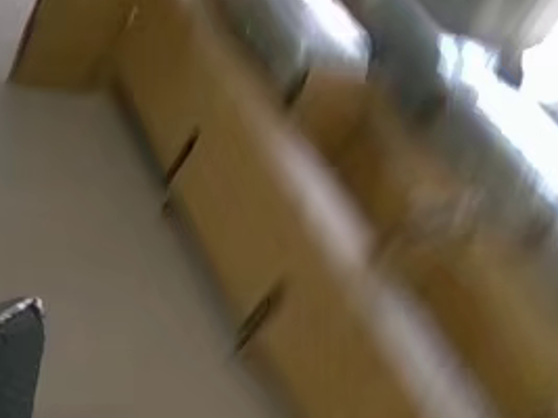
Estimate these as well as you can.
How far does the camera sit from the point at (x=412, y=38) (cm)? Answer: 19.8 cm
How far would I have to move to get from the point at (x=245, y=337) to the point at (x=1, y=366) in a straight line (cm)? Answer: 9.5 cm
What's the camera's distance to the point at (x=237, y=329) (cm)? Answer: 18.2 cm
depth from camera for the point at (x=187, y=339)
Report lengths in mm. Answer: 177 mm
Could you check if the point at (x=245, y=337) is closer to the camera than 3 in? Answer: nope
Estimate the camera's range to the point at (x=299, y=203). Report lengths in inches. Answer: 6.7 in
